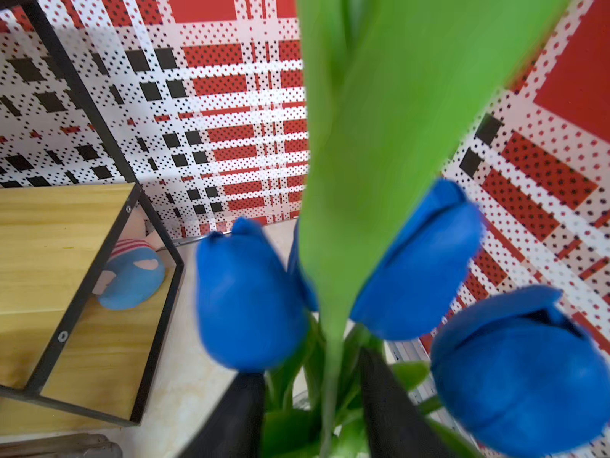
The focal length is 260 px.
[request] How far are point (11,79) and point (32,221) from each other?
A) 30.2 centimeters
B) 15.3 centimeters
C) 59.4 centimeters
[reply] B
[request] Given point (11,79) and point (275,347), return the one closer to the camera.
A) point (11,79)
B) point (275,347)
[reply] B
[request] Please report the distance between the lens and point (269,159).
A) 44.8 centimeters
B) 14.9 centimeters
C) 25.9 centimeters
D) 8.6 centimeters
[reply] A
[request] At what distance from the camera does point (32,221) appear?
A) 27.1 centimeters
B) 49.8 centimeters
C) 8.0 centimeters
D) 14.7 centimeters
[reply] A
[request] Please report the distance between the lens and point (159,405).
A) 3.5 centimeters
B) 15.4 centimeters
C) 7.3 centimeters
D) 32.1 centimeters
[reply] D
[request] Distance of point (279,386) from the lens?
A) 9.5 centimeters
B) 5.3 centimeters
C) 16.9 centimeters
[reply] A
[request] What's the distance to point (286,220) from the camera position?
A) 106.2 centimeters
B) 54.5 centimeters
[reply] B
